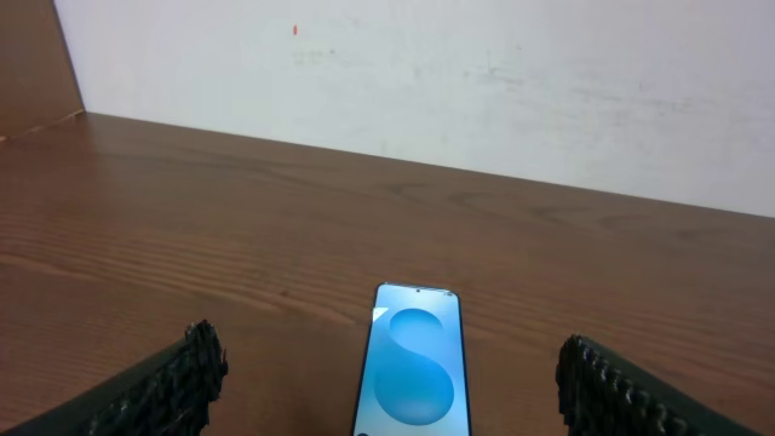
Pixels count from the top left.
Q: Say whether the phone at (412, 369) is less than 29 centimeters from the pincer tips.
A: yep
